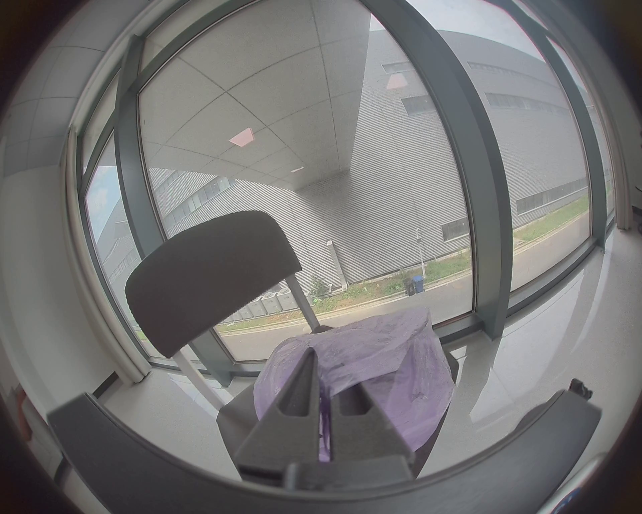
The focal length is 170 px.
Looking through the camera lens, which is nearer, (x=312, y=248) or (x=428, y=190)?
(x=428, y=190)

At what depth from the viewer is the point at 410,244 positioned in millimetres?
634

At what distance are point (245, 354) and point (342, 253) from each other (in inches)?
34.20

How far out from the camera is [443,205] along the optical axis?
1.861 feet

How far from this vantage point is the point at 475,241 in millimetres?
560

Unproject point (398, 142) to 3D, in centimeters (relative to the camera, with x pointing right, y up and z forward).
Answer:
(29.2, 44.0, 55.4)

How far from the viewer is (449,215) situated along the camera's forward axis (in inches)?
22.62

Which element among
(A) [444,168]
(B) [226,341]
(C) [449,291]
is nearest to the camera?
(A) [444,168]

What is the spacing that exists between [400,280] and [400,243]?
0.521 ft

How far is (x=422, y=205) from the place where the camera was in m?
0.583

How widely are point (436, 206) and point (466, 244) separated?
0.720ft

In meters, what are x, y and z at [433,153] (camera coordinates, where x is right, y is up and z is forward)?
(0.415, 0.386, 0.514)

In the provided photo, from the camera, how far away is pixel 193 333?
27.8 centimetres

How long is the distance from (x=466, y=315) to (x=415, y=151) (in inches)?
30.11

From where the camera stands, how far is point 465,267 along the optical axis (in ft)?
2.035

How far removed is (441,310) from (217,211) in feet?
3.813

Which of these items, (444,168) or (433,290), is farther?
(433,290)

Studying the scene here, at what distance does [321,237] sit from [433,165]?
530 mm

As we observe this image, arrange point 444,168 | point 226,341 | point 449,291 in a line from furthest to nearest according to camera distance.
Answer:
point 226,341 → point 449,291 → point 444,168

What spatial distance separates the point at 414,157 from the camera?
54.0 centimetres

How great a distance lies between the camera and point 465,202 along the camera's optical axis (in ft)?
1.776

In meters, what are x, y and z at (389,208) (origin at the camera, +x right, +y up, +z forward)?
(0.255, 0.183, 0.616)

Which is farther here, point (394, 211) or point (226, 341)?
point (226, 341)
